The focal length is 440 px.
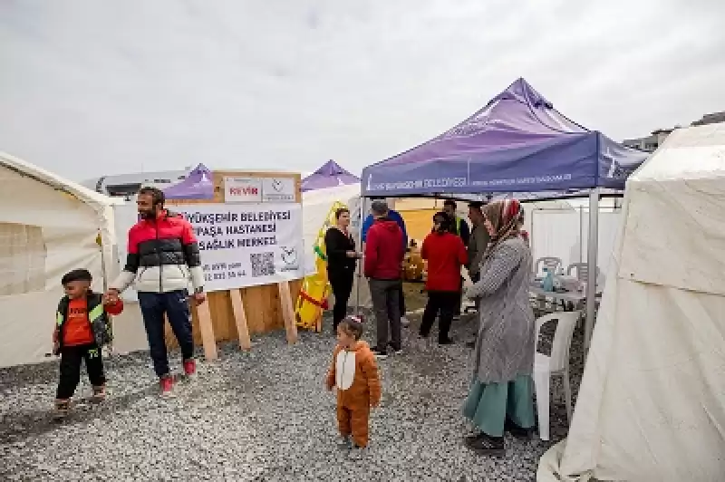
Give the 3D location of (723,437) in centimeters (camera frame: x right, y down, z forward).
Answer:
(193, 105, 238)

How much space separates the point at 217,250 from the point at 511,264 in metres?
3.74

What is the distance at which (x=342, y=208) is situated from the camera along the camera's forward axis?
20.6 ft

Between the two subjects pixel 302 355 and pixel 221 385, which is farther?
pixel 302 355

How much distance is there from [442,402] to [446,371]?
0.78m

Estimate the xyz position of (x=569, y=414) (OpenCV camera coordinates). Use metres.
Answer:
(1.60, 1.34, 3.43)

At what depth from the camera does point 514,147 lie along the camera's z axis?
166 inches

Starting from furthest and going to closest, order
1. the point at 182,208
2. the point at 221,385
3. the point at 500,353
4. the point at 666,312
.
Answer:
1. the point at 182,208
2. the point at 221,385
3. the point at 500,353
4. the point at 666,312

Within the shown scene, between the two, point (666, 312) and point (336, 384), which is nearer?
point (666, 312)

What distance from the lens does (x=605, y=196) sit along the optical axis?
598cm

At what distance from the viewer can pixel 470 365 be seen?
16.0 feet

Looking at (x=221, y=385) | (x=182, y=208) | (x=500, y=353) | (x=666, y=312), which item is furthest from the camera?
(x=182, y=208)

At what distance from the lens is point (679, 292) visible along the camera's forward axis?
2492 mm

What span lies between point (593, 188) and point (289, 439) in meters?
3.11

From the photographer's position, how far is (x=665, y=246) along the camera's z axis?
8.29 ft

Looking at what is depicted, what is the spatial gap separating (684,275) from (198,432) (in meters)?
3.48

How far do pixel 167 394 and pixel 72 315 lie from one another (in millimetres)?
1107

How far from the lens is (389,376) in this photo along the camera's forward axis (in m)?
4.58

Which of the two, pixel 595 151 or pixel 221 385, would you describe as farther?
pixel 221 385

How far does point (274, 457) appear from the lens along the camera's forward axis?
3.11m

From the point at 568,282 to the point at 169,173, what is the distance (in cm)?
1590

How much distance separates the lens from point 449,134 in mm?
5395

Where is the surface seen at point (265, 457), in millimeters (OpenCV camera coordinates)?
(-677, 1516, 3119)
